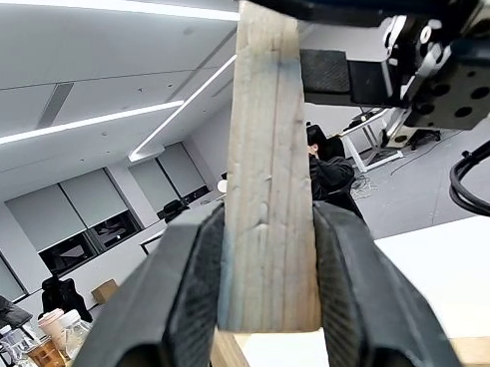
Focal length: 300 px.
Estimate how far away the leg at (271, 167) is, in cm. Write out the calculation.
True size ≈ 2.6 cm
Endpoints: (229, 167), (308, 167)
Apparent size = 308 − 229 = 79 px
Depth = focal length × true size ÷ apparent size = 300 × 2.6 ÷ 79 = 9.9 cm
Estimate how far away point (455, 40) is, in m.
0.142
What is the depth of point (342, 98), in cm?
16.7
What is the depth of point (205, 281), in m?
0.072
